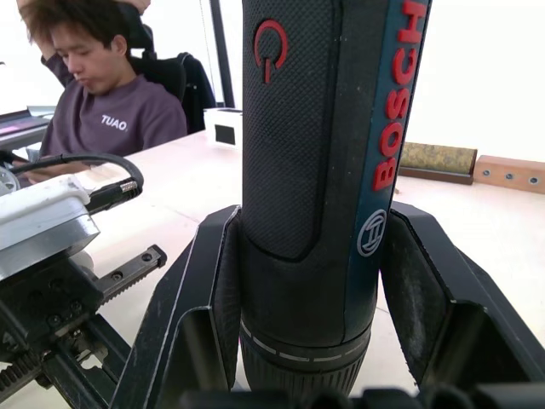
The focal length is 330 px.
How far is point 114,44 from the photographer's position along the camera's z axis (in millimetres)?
935

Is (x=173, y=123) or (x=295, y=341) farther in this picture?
(x=173, y=123)

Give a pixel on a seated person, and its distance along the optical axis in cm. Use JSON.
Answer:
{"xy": [102, 93], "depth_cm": 97.5}

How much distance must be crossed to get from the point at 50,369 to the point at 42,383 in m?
0.02

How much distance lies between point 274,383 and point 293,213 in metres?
0.05

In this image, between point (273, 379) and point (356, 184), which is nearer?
point (356, 184)

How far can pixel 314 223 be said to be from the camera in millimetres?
68

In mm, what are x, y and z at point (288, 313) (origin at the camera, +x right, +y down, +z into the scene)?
(3, 26, 79)

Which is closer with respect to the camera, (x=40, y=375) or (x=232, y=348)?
(x=232, y=348)

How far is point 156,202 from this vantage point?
1.612 ft

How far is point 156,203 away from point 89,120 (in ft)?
2.06

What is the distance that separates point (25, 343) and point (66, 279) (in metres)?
0.03

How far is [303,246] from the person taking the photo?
0.07 meters

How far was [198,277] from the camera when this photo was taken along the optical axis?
0.06 meters

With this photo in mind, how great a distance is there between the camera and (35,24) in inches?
34.19

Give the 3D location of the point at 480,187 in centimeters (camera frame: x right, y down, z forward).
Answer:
(28.6, -2.1, 46.7)

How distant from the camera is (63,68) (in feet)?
3.28

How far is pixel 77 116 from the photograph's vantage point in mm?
968
